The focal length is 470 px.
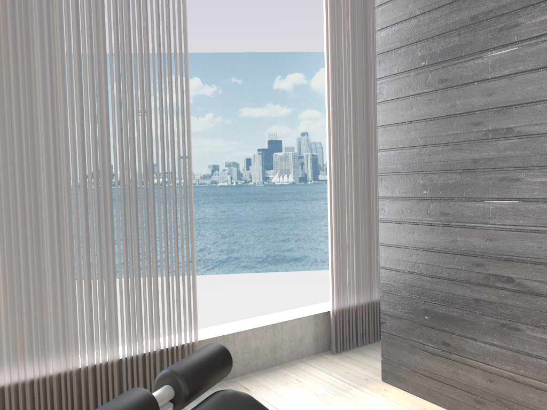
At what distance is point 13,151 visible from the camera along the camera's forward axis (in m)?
1.98

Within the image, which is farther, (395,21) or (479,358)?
(395,21)

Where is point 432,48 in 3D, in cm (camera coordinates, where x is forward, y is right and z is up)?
(223, 75, 74)

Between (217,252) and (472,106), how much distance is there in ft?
99.0

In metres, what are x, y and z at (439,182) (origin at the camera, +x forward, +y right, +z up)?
(2.23, 0.78, 0.11)

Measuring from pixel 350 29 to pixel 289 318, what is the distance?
1.89 metres

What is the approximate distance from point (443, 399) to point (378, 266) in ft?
3.66

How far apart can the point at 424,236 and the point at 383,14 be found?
117cm

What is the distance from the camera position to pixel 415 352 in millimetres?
2403

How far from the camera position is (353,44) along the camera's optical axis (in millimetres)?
3048

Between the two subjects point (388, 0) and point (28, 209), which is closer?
point (28, 209)

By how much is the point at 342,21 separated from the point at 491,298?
6.33 feet

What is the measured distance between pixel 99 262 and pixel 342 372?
150 centimetres

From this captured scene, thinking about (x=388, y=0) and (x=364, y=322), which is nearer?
(x=388, y=0)

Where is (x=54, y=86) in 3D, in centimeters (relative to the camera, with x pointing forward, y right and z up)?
(207, -95, 52)

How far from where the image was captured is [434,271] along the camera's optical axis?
2.28 m

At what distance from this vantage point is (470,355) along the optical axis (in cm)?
214

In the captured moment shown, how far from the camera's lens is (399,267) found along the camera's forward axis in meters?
2.46

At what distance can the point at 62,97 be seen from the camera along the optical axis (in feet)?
6.83

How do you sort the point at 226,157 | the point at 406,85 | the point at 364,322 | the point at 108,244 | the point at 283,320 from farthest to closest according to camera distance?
the point at 226,157, the point at 364,322, the point at 283,320, the point at 406,85, the point at 108,244

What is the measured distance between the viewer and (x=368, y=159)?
3159 millimetres

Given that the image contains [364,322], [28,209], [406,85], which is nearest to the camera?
[28,209]

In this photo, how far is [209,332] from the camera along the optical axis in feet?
8.86
